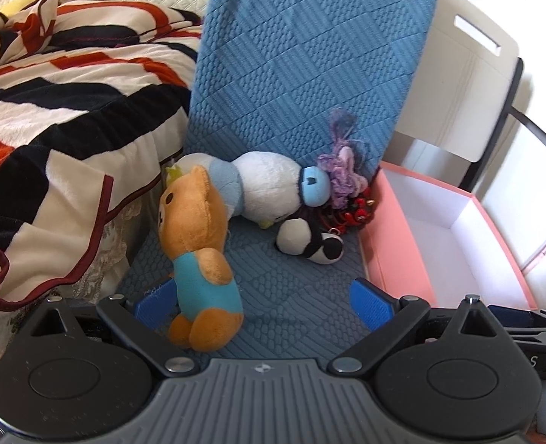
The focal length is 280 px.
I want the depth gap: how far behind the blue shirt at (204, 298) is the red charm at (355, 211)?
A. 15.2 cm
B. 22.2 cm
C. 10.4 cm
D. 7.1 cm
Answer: B
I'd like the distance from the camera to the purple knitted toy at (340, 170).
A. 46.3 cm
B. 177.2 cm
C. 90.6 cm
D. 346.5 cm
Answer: A
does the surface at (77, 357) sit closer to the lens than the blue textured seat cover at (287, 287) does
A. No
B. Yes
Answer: B
